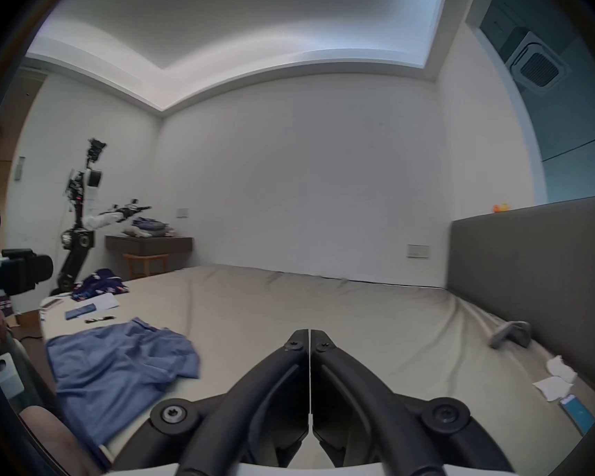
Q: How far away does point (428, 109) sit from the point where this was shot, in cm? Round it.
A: 122 cm.
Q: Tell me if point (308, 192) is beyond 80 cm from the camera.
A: Yes.
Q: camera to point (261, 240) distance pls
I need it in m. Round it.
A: 1.60 m.
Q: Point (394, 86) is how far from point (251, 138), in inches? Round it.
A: 55 in.
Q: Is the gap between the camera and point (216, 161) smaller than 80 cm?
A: No.
